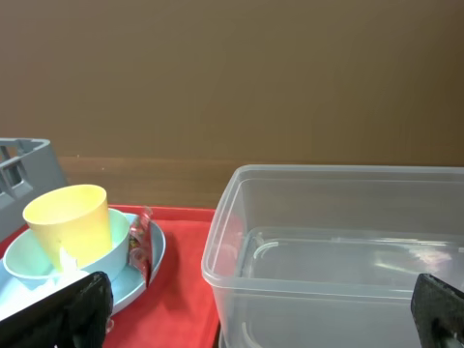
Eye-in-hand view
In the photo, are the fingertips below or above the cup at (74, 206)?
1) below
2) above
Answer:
1)
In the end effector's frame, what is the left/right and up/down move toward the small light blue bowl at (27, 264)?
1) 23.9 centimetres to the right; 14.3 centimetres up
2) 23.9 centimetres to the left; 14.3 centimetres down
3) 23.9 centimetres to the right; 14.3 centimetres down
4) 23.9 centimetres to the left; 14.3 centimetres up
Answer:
2)
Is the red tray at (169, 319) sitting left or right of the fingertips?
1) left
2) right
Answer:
1)
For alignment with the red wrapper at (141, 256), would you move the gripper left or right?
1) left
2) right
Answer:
1)
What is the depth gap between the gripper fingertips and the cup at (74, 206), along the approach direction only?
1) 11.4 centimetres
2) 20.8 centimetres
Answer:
2)
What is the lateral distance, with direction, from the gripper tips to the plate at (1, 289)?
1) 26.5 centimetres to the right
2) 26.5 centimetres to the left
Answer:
2)
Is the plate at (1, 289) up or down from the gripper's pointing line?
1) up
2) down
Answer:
2)
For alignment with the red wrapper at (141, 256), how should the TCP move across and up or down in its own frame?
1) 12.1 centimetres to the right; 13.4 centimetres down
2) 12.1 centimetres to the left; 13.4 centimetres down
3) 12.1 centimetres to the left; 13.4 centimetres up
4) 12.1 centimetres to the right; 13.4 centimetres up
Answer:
2)
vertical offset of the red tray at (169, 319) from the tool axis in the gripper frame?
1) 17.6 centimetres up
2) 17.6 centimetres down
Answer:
2)
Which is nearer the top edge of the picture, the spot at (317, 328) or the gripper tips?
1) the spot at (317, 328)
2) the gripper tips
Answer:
2)
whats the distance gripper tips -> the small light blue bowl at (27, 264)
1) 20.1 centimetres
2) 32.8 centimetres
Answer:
2)
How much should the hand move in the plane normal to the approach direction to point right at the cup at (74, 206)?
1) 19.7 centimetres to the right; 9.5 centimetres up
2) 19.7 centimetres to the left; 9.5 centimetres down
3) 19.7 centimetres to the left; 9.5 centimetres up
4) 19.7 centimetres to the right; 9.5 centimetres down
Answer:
2)
